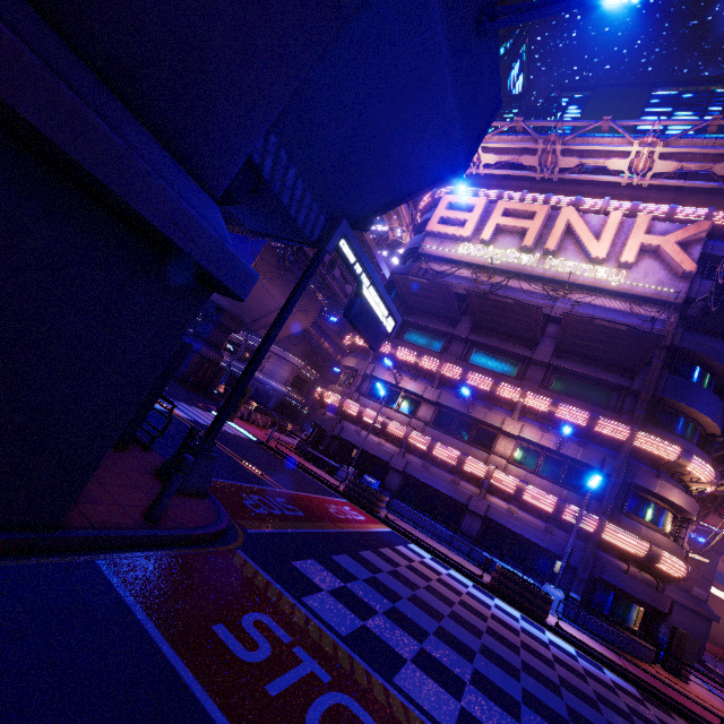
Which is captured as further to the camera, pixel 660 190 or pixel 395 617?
pixel 660 190

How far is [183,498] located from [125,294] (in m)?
4.68

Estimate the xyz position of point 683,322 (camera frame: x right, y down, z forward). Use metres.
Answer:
(17.07, -2.07, 19.20)

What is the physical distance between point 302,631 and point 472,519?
16723 mm

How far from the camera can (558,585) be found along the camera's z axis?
17.4 metres

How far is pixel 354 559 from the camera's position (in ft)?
31.6

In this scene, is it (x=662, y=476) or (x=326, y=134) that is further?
(x=662, y=476)

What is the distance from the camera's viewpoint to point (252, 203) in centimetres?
1072

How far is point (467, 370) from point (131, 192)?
20229 mm

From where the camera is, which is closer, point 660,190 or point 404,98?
point 404,98

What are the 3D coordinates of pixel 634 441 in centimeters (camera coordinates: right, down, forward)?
(1312, 385, 1745)

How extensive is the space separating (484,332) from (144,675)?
73.7 feet

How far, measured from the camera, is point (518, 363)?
22.4 metres

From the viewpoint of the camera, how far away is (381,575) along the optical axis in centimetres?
953

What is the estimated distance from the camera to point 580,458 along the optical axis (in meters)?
18.6

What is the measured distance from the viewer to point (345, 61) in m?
7.47

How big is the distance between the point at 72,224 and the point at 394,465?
2047cm

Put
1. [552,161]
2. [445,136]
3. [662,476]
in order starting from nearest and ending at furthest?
[445,136], [662,476], [552,161]

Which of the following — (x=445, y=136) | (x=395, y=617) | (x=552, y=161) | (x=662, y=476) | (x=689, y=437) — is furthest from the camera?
(x=552, y=161)

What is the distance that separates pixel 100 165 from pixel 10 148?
602 millimetres

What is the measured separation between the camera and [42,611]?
338cm

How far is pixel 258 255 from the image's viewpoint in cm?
2973

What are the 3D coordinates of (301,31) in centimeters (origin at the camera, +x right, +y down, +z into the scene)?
(-87, -476, 520)
